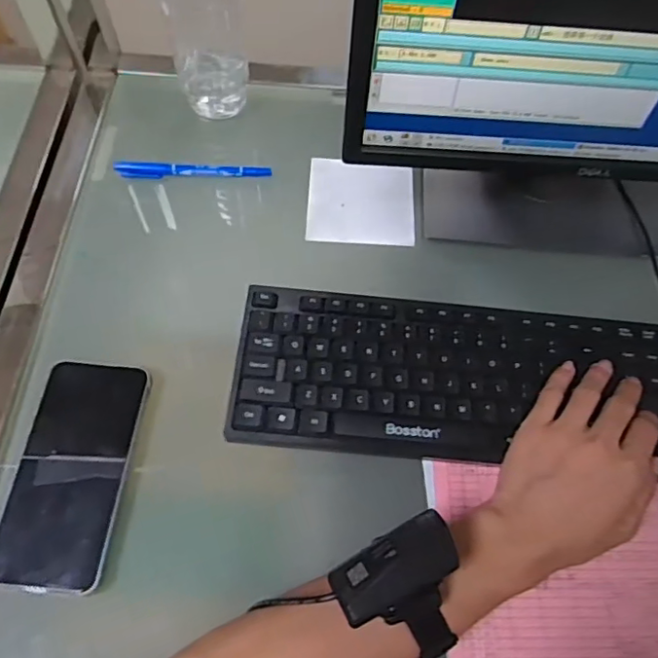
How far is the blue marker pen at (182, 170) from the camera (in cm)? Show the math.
Opposite edges: (114, 170), (271, 170)
True span parallel to the image plane ≈ 14.6 cm
Span in the image = 271 − 114 = 157 px
Focal length ≈ 570 px
Depth = focal length × true span / span in the image = 570 × 14.6 / 157 = 53.0 cm
